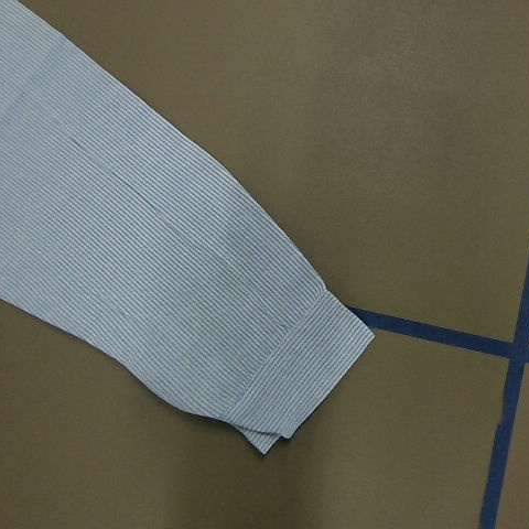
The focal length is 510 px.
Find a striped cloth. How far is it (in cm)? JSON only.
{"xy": [89, 215], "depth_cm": 34.6}
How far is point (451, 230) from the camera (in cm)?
33.3
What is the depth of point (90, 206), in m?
0.35
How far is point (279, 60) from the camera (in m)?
0.35
